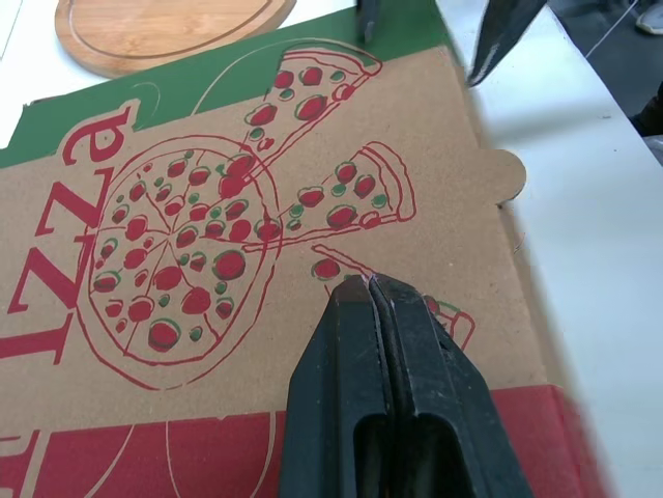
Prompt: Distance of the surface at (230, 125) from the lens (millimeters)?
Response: Approx. 160 millimeters.

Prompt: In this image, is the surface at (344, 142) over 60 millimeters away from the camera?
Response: Yes.

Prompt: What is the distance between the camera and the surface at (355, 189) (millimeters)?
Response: Approx. 125 millimeters.

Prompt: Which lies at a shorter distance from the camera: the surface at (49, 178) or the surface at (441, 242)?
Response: The surface at (441, 242).

